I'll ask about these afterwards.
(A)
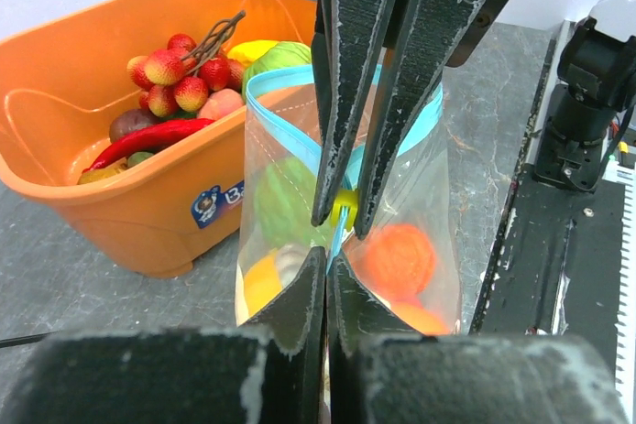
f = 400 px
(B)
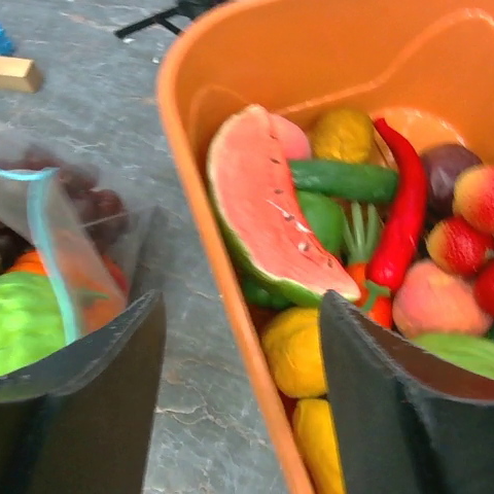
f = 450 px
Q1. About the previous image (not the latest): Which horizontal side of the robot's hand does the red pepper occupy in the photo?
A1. left

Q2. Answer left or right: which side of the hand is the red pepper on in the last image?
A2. right

